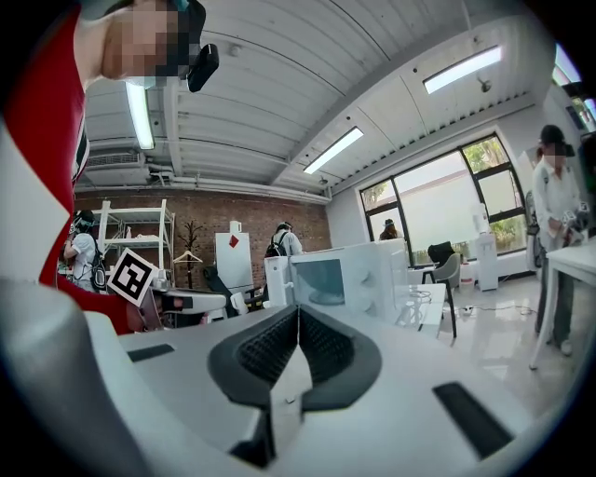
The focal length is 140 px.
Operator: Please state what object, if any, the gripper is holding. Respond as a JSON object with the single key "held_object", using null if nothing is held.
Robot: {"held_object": null}
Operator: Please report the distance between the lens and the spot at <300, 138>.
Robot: 2.03 meters.
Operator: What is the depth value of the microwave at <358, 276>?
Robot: 0.33 meters.
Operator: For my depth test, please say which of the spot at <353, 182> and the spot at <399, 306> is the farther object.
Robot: The spot at <353, 182>.
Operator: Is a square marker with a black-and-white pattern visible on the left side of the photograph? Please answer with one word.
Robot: Yes
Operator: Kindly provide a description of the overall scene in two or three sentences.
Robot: The wide-angle view shows a bright indoor workspace with a white ceiling, long ceiling lights, a brick wall at the back and large windows on the right. Several people are present, including one in red close to the camera on the left and one in a light top standing on the right. A white microwave, a white shelving unit and a chair are also visible.
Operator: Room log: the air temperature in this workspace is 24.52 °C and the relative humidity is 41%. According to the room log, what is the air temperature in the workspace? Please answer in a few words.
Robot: 24.52 °C
